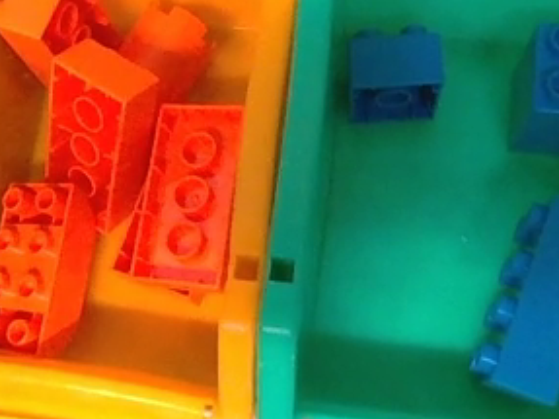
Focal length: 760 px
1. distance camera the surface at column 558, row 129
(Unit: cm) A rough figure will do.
26cm
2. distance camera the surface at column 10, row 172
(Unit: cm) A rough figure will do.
28cm
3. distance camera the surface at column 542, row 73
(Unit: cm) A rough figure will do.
25cm
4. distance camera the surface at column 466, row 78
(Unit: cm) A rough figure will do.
30cm
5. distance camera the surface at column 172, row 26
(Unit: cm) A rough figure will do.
28cm
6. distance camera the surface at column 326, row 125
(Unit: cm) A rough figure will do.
23cm
